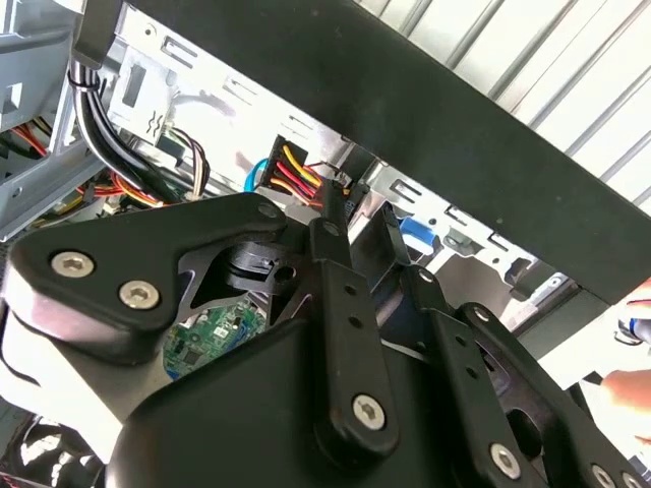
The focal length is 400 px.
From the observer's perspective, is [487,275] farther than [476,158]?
Yes

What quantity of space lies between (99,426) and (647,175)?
1.291 ft

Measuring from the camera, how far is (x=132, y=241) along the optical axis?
0.257 feet

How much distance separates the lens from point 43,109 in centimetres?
27.0

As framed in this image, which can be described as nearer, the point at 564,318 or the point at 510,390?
the point at 510,390

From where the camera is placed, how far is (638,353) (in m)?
0.41

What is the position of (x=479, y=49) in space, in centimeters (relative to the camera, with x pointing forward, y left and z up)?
(27.6, -10.7, 13.3)

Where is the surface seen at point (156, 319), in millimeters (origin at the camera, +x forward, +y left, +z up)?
(66, 28, -13)

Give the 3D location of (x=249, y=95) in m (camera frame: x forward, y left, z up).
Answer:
(0.132, 0.025, 0.048)

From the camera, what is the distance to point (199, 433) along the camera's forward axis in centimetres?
5.6

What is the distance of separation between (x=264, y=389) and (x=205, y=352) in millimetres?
393

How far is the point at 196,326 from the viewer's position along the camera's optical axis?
41.0 centimetres

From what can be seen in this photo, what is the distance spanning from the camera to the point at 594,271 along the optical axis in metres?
0.16

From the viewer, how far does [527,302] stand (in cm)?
17.7

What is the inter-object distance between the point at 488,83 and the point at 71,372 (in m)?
0.30

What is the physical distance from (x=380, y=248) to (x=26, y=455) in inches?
14.85

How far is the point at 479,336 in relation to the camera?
111 mm

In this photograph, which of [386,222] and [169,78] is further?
[169,78]

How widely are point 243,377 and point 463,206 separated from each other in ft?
0.36

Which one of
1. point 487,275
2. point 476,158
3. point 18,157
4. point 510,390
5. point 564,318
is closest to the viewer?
point 510,390

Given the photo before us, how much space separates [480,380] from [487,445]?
17 millimetres

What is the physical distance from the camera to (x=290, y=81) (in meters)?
0.13

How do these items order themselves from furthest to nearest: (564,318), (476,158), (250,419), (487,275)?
(487,275) → (564,318) → (476,158) → (250,419)
